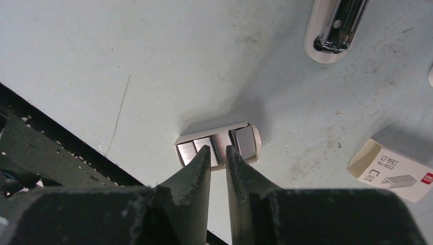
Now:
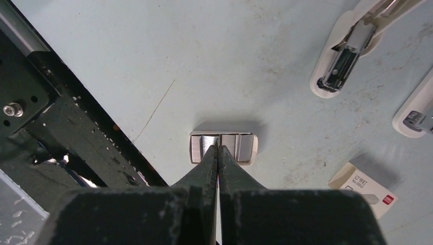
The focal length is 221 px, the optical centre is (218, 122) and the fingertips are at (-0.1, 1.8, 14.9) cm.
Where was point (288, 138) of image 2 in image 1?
[287, 122]
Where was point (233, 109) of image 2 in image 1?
[212, 99]
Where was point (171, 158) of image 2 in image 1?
[153, 166]
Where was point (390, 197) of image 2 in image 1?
[431, 175]
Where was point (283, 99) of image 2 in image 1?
[272, 74]
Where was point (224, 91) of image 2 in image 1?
[195, 77]
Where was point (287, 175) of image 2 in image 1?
[294, 165]
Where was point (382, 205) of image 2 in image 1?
[421, 186]
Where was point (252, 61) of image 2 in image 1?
[221, 31]
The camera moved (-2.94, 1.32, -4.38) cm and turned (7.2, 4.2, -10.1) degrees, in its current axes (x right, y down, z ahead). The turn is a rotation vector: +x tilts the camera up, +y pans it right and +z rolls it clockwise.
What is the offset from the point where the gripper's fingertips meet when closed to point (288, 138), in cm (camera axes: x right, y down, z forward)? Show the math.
Same point in image 1: (287, 122)
Lens distortion: small
With the camera's turn undone = (287, 122) rotated by (-7.2, -4.2, 10.1) degrees = (267, 160)
Parallax in y = 160 − 138 = 22 px
Pixels from centre = 160 − 122 = 38 px
Depth = (focal length × move down − pixels from centre × move ahead) ÷ parallax = (221 × 1.32 − 38 × (-4.38)) ÷ 22 = (291.72 − (-166.44)) ÷ 22 = 458.16 ÷ 22 = 20.8 cm
Right of the camera = (x − centre x) × depth ÷ focal length = (288 − 218) × 20.8 ÷ 221 = 6.6 cm
Down from the camera = (y − centre y) × depth ÷ focal length = (138 − 122) × 20.8 ÷ 221 = 1.5 cm
Offset = (right, down, depth) − fingertips = (6.6, 1.5, 20.8) − (-0.1, 1.8, 14.9) = (6.7, -0.3, 5.9) cm
Between the fingers? no
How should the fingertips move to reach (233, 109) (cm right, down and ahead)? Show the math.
Same point in image 1: (212, 99)
Lens distortion: small
With the camera's turn undone = (212, 99) rotated by (-7.2, -4.2, 10.1) degrees = (198, 125)
Parallax in x = 198 − 233 = -35 px
Pixels from centre = 198 − 218 = -20 px
Depth = (focal length × move right − pixels from centre × move ahead) ÷ parallax = (221 × (-2.94) − (-20) × (-4.38)) ÷ (-35) = (-649.74 − 87.6) ÷ (-35) = -737.34 ÷ (-35) = 21.1 cm
Right of the camera = (x − centre x) × depth ÷ focal length = (233 − 218) × 21.1 ÷ 221 = 1.4 cm
Down from the camera = (y − centre y) × depth ÷ focal length = (109 − 122) × 21.1 ÷ 221 = -1.2 cm
Offset = (right, down, depth) − fingertips = (1.4, -1.2, 21.1) − (-0.1, 1.8, 14.9) = (1.5, -3.0, 6.2) cm
Between the fingers? no
